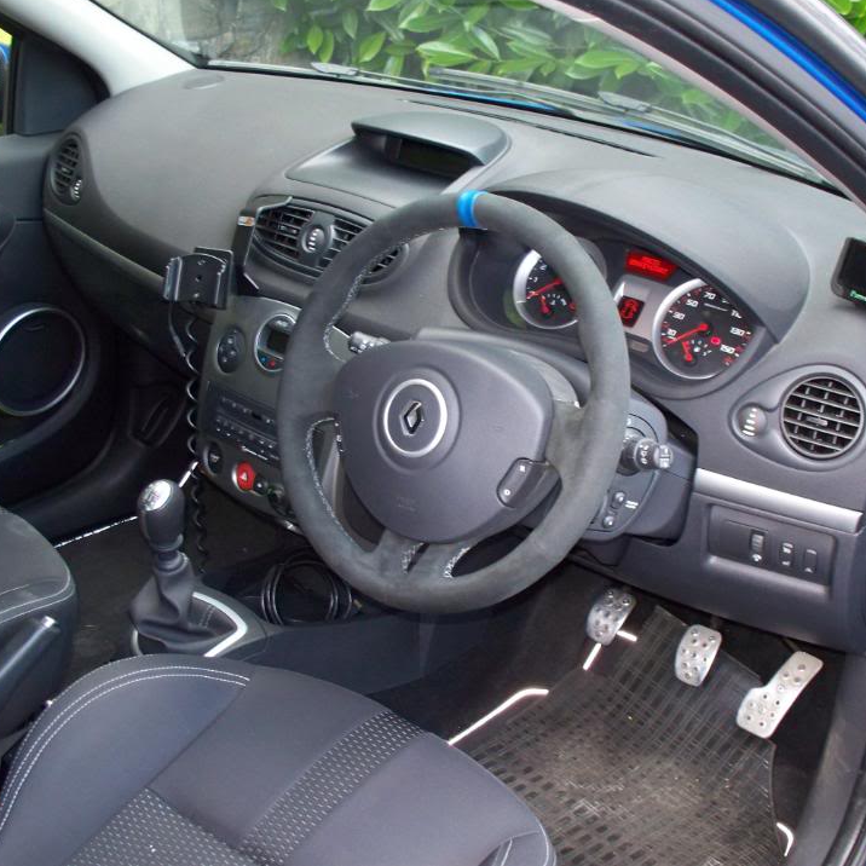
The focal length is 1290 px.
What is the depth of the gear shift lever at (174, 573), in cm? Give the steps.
Endpoints: (145, 486), (206, 654)
Physical size ≈ 19.6 cm
Size in the image = √((206 - 145)² + (654 - 486)²) = 179 px
Distance from the camera = focal length × physical size / size in the image = 1290 × 19.6 / 179 = 141.3 cm
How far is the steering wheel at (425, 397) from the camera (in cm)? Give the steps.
Endpoints: (462, 190), (462, 612)
Physical size ≈ 37.1 cm
Size in the image = 612 - 190 = 422 px
Distance from the camera = focal length × physical size / size in the image = 1290 × 37.1 / 422 = 113.4 cm
